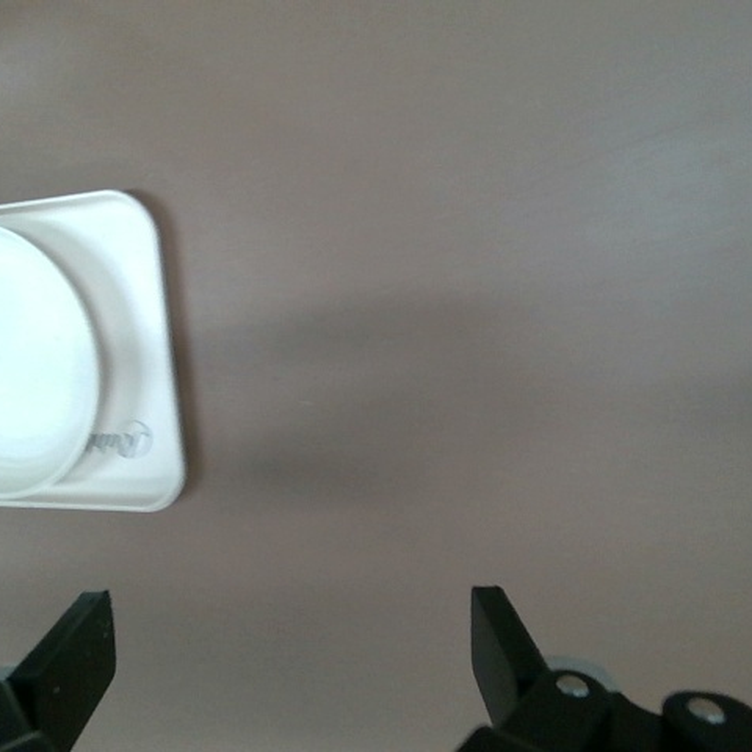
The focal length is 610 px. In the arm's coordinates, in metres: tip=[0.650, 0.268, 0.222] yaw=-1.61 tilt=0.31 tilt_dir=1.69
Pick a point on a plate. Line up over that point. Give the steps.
Plate: pixel (7, 422)
Where the gripper would land: (419, 417)
Gap right in the picture ≈ -0.310 m
Gap up in the picture ≈ -0.018 m
Picture right, in the arm's axes = (cos(yaw), sin(yaw)) = (cos(-1.61), sin(-1.61)) = (-0.039, -0.999)
Picture up, in the arm's axes = (-sin(yaw), cos(yaw)) = (0.999, -0.039)
Move = gap right * picture right + gap up * picture up = -0.310 * (-0.039, -0.999) + (-0.018) * (0.999, -0.039) = (-0.006, 0.310) m
Target = tip + move = (0.650, 0.268) + (-0.006, 0.310) = (0.644, 0.578) m
Distance to move = sqrt((-0.006)^2 + 0.310^2) = 0.310 m
Lined up already (within 0.02 m)? 0.310 >= 0.02, so no
